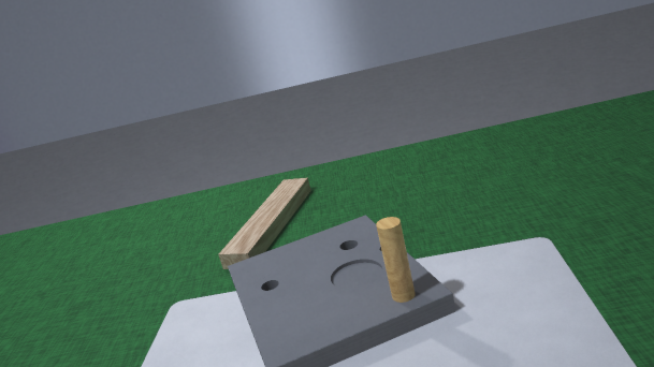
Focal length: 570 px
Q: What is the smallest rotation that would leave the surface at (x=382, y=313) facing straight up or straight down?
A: 0 degrees
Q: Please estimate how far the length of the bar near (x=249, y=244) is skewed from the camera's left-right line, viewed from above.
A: 72 degrees
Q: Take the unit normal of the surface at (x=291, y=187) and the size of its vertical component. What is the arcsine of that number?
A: 89 degrees
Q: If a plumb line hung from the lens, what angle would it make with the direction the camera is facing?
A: 68 degrees
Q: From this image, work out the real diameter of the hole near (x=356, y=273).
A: 0.04 m
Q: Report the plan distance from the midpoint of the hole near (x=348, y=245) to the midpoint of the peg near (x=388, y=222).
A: 0.10 m
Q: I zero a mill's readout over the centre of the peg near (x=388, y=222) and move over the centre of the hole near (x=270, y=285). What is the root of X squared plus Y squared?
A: 0.12 m
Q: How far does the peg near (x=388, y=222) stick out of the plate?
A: 0.06 m
